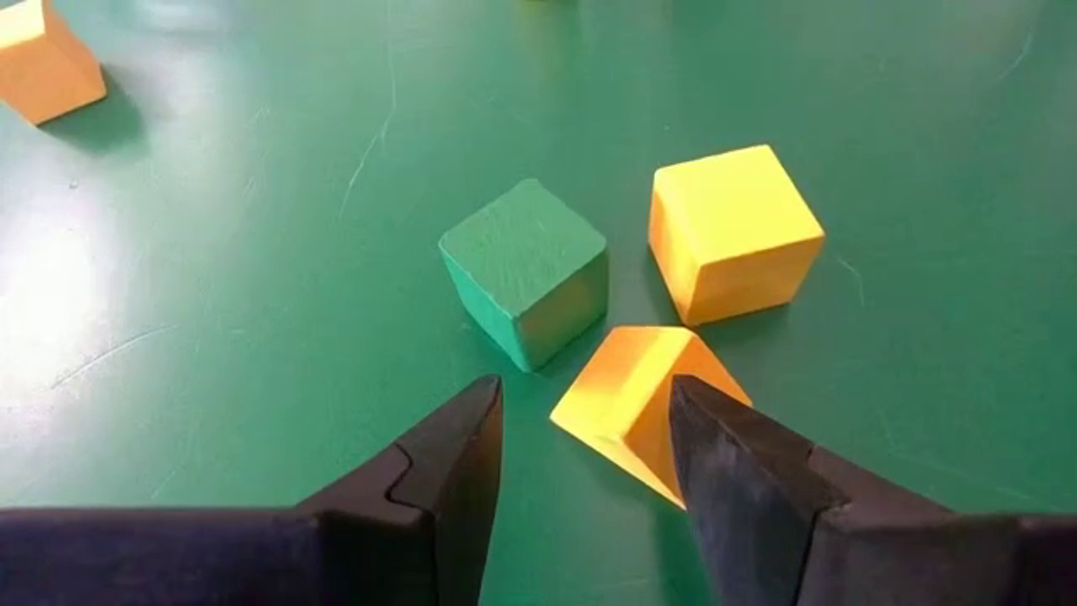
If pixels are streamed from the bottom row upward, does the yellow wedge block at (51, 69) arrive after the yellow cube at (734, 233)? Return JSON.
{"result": "yes"}
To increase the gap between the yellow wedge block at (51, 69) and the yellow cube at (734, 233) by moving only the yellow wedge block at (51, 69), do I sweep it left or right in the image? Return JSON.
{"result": "left"}
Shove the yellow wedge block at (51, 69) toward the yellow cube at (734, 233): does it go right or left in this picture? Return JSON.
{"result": "right"}
